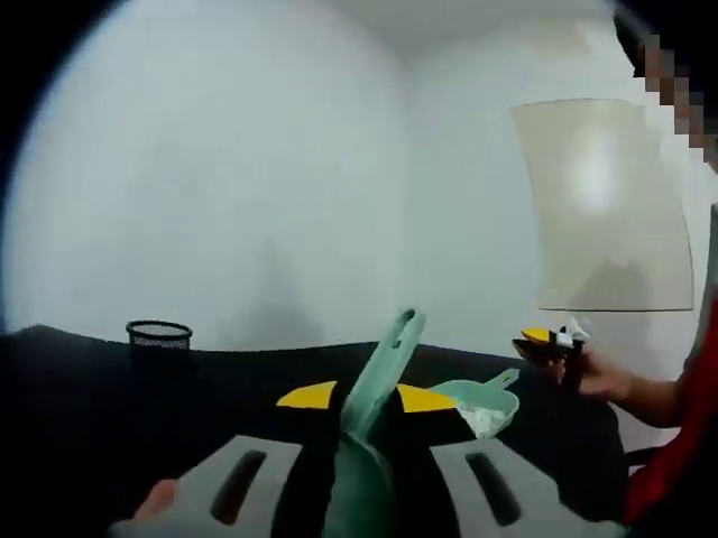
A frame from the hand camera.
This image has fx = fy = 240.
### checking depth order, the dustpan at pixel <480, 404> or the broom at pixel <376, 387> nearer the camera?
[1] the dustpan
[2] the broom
2

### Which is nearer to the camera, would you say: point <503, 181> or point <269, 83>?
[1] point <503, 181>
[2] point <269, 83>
2

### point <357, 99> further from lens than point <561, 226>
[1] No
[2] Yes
2

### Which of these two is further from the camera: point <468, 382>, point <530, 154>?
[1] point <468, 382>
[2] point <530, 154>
2

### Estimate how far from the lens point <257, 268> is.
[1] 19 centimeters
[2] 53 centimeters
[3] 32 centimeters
2

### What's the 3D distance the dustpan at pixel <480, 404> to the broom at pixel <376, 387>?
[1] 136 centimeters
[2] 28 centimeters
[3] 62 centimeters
2

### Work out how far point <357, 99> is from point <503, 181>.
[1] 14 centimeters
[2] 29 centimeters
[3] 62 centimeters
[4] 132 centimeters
3

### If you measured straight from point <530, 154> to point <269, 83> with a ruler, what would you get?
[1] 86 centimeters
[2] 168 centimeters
1

